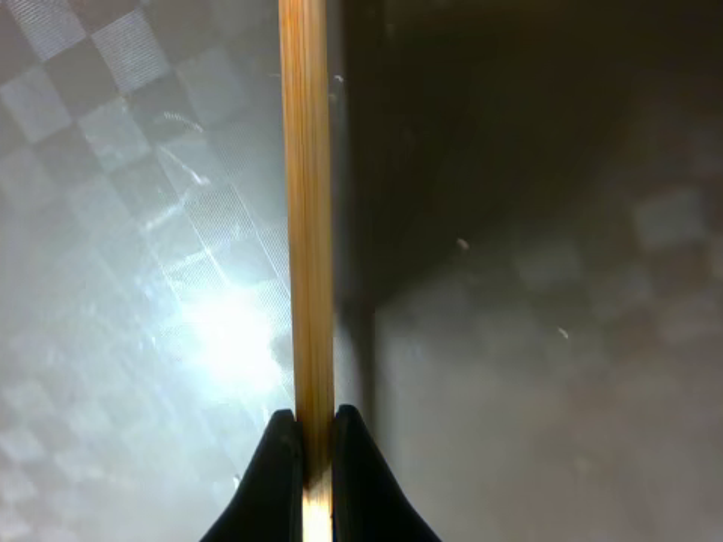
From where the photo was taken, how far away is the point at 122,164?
4.05 inches

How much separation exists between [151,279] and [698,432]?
0.463 ft

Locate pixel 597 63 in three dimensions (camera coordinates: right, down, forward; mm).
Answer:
(45, -40, 96)

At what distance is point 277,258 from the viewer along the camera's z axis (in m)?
0.111

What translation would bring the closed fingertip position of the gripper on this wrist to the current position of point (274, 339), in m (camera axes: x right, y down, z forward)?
(-0.014, -0.018, 0.025)

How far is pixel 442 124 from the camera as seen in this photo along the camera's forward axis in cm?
10.0

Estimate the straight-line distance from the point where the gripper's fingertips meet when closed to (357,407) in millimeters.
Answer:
33

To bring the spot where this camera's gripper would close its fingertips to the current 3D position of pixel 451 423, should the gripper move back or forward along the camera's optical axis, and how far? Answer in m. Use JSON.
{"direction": "forward", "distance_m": 0.034}

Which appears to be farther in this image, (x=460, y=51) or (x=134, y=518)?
(x=134, y=518)

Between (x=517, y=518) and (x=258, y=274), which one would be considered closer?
(x=258, y=274)

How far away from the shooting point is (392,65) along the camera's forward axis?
0.096 m

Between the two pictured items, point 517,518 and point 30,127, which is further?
point 517,518

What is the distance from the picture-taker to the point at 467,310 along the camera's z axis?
0.117m

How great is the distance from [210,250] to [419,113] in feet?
0.180

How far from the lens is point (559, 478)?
13.6 cm

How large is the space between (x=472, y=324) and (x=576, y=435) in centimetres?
4.4

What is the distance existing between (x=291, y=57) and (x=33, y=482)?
0.472ft

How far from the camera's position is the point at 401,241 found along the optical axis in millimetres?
110

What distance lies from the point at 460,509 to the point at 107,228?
0.120m

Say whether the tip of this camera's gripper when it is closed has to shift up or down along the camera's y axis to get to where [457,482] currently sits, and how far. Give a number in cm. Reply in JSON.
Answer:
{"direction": "down", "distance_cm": 2.4}

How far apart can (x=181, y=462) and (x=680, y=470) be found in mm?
134

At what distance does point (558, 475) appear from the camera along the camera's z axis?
13.5cm

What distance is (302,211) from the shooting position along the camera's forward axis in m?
0.082

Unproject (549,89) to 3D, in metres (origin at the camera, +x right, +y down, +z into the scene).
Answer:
(0.036, -0.035, 0.098)

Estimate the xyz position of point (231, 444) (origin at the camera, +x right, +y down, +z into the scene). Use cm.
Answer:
(-3.6, 4.8, 13.2)
